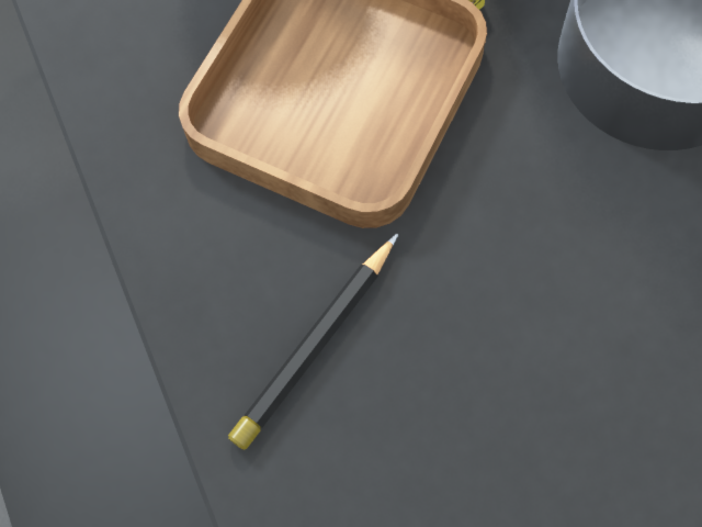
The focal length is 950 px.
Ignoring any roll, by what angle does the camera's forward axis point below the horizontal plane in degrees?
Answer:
69°
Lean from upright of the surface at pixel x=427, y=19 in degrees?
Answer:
90°
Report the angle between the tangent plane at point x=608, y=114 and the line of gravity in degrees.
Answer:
1°
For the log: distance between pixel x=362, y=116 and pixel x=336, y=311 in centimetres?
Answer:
9.3 cm
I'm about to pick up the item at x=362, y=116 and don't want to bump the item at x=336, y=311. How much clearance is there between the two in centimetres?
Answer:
0.7 cm
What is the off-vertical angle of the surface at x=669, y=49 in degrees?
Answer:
90°
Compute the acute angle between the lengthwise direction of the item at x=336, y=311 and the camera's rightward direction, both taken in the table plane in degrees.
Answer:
54°
